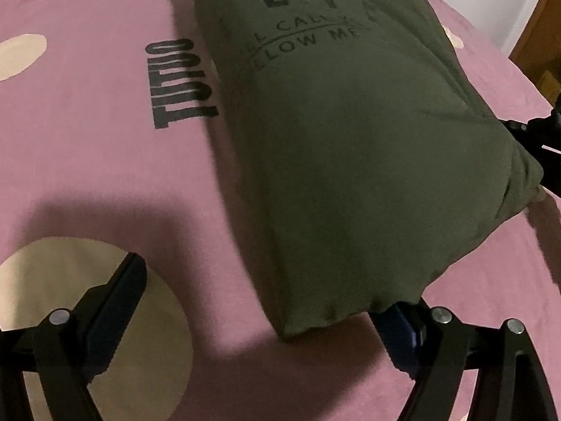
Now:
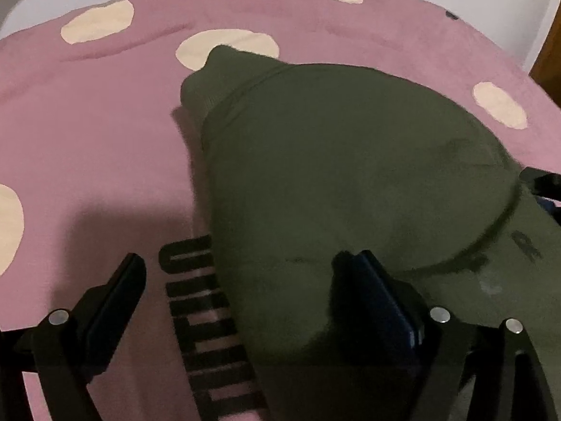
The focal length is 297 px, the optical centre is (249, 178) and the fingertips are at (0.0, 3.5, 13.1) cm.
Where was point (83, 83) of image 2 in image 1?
out of view
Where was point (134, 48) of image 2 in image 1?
out of view
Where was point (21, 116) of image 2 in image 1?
[48, 3]
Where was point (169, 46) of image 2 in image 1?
out of view
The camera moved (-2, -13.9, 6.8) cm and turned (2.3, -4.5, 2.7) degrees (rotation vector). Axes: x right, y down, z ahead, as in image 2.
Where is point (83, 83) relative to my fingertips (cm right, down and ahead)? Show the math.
Match in image 1: out of view, so can't triangulate
Depth ≈ 24.8 cm
Right of the camera ≈ -16.3 cm
Down from the camera ≈ -9.3 cm
From the fingertips = (right, down, depth) - fingertips = (-16.3, -9.3, 24.8) - (0.0, 3.5, 13.1) = (-16.3, -12.8, 11.7) cm
Between the fingers? no
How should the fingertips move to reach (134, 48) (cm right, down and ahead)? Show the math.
Match in image 1: out of view, so can't triangulate
Depth ≈ 28.4 cm
Right of the camera ≈ -12.6 cm
Down from the camera ≈ -14.2 cm
From the fingertips = (right, down, depth) - fingertips = (-12.6, -14.2, 28.4) - (0.0, 3.5, 13.1) = (-12.6, -17.7, 15.3) cm
Between the fingers? no
